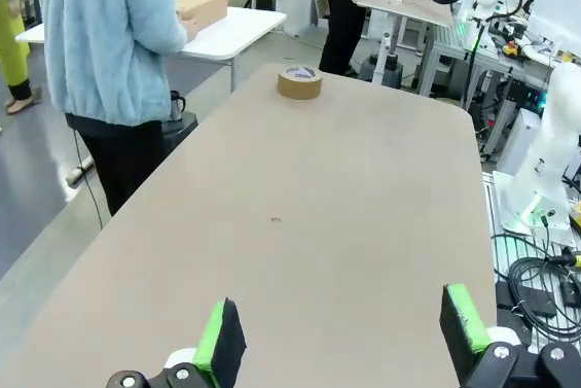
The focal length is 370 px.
> Let me know whether the tape roll exceeds 50 mm in width.
yes
